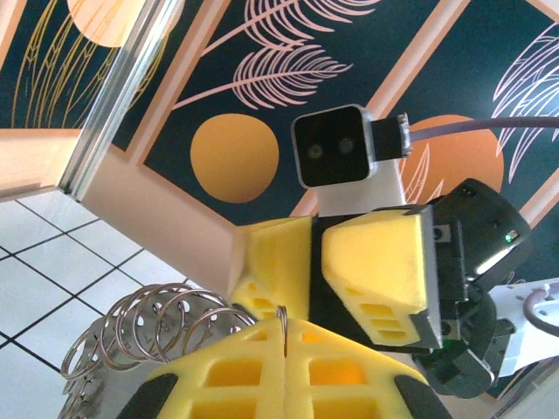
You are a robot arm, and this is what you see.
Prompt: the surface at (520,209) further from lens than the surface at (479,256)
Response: yes

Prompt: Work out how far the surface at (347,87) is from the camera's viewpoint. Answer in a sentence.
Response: Along the camera's viewing axis, the surface at (347,87) is 0.628 m out.

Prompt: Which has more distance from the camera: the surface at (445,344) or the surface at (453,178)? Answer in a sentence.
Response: Out of the surface at (453,178) and the surface at (445,344), the one further from the camera is the surface at (453,178).

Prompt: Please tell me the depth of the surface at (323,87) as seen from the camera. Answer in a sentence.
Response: Along the camera's viewing axis, the surface at (323,87) is 0.633 m out.

